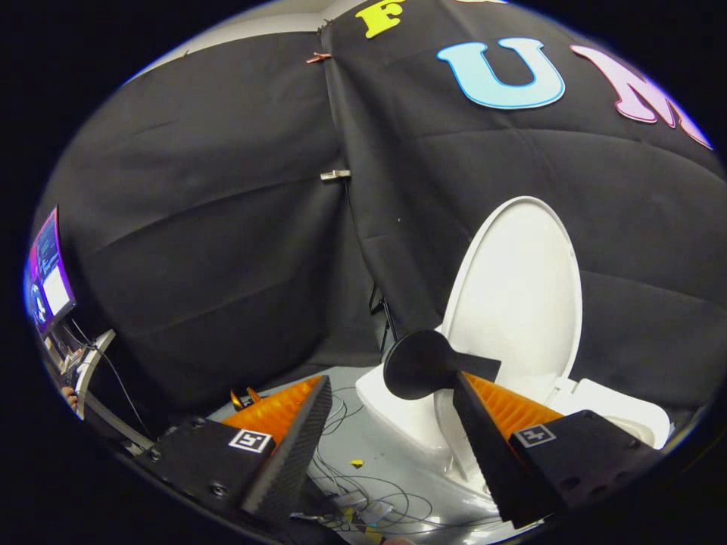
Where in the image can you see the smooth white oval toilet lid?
[519,291]

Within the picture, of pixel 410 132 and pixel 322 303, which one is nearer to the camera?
pixel 410 132

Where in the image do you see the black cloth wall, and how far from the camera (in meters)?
(219,250), 0.709 meters

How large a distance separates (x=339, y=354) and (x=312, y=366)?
0.161 meters

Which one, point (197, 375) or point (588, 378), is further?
point (197, 375)

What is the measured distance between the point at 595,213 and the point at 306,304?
1.023 m

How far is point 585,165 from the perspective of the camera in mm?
339

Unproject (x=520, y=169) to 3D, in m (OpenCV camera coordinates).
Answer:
(0.393, -0.314, 0.496)

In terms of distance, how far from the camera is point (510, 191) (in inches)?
21.57

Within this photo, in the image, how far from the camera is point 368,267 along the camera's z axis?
3.693 feet

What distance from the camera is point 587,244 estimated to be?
41.5cm

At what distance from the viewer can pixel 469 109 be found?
519mm

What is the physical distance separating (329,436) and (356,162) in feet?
3.906

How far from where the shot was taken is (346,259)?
107.0cm

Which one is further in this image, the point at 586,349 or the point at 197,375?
the point at 197,375

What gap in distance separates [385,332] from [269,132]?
1.248m

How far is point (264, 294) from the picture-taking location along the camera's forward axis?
2.783ft

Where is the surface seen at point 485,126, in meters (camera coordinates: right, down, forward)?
(0.318, -0.475, 0.510)

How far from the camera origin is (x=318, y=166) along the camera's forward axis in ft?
2.835
